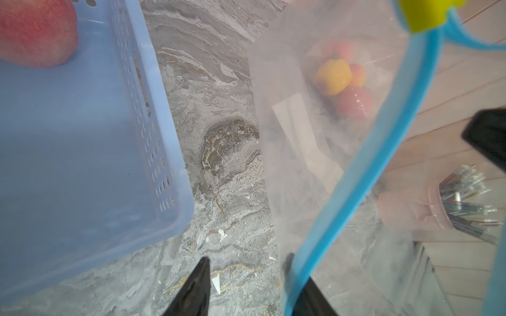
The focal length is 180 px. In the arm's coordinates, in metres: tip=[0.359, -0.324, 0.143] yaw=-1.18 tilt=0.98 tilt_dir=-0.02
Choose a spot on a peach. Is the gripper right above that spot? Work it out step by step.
Peach: at (37, 23)
Spot straight below the gripper: (189, 250)
Gap right in the picture ~ -0.148 m
Gap up in the picture ~ 0.153 m
Picture right, in the arm's axes = (cos(yaw), sin(yaw)) = (cos(-1.18), sin(-1.18)) = (0.381, -0.925)
Picture up, in the arm's axes = (-sin(yaw), cos(yaw)) = (0.925, 0.381)
Move = gap right * picture right + gap up * picture up = -0.148 * (0.381, -0.925) + 0.153 * (0.925, 0.381) = (0.085, 0.195) m
Goal = tip + move = (0.359, -0.324) + (0.085, 0.195) = (0.444, -0.129) m
Length of the move = sqrt(0.085**2 + 0.195**2) = 0.213 m
Lined up (within 0.02 m)? 0.213 >= 0.02, so no
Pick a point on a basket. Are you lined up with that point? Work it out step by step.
Basket: at (95, 189)
Spot straight below the gripper: (189, 250)
Gap right in the picture ~ -0.094 m
Gap up in the picture ~ 0.052 m
Picture right, in the arm's axes = (cos(yaw), sin(yaw)) = (cos(-1.18), sin(-1.18)) = (0.381, -0.925)
Picture up, in the arm's axes = (-sin(yaw), cos(yaw)) = (0.925, 0.381)
Move = gap right * picture right + gap up * picture up = -0.094 * (0.381, -0.925) + 0.052 * (0.925, 0.381) = (0.012, 0.107) m
Goal = tip + move = (0.359, -0.324) + (0.012, 0.107) = (0.371, -0.217) m
Length of the move = sqrt(0.012**2 + 0.107**2) = 0.108 m
Lined up (within 0.02 m)? 0.108 >= 0.02, so no
